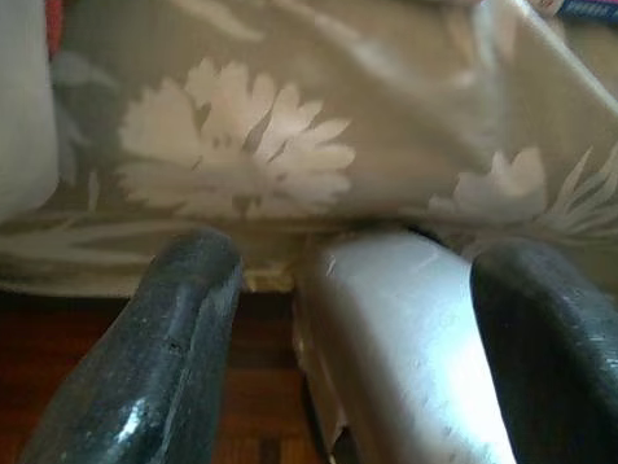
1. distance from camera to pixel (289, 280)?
375 mm.
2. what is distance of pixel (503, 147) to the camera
249 mm.
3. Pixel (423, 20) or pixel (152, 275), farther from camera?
Pixel (423, 20).
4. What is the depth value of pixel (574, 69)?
239 mm.
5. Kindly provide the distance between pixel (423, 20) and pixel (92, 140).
157 mm.
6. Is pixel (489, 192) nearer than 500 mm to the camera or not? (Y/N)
Y.
